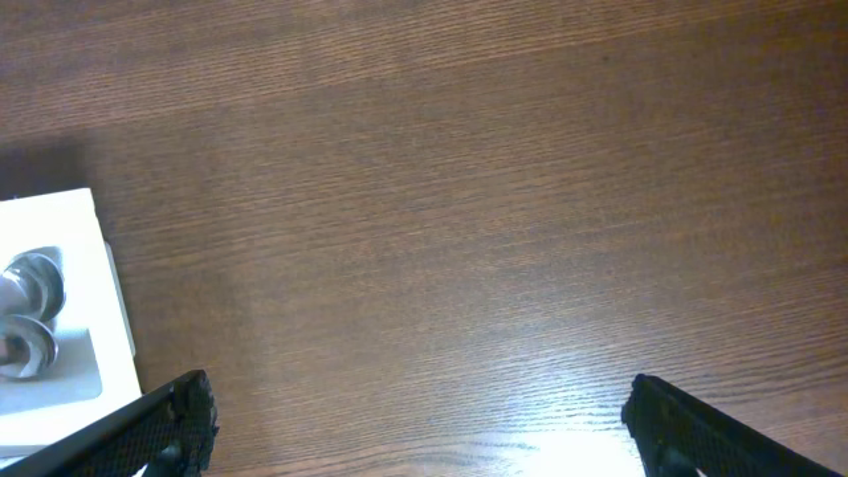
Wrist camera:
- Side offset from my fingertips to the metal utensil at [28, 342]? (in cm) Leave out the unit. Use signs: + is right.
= -22.9
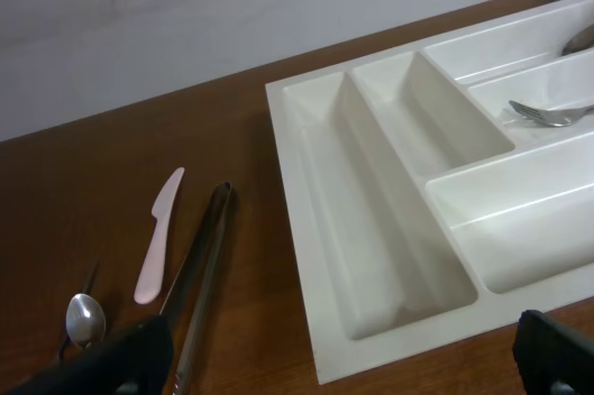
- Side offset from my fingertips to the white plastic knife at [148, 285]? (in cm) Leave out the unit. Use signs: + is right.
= -15.9
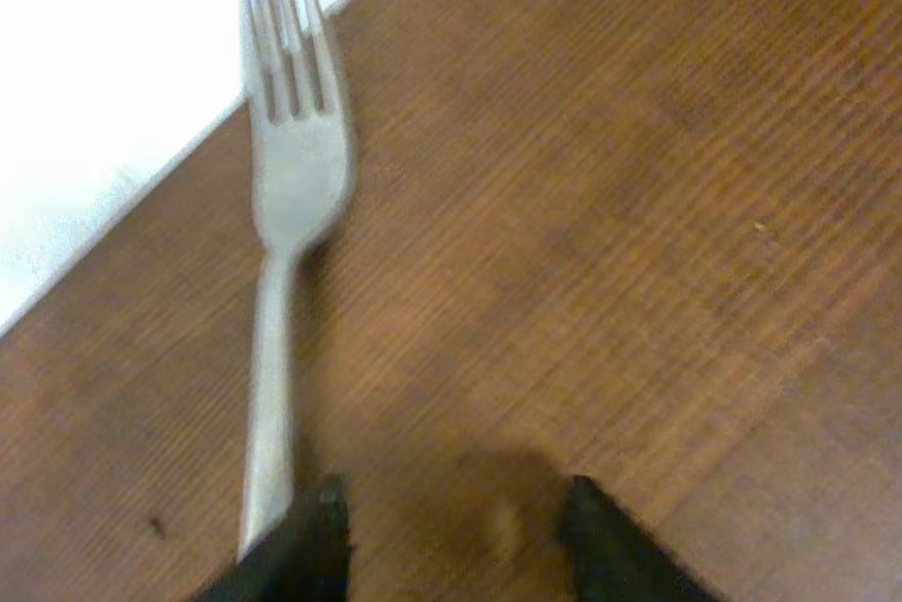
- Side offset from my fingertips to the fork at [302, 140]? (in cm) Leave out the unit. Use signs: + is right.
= -3.9
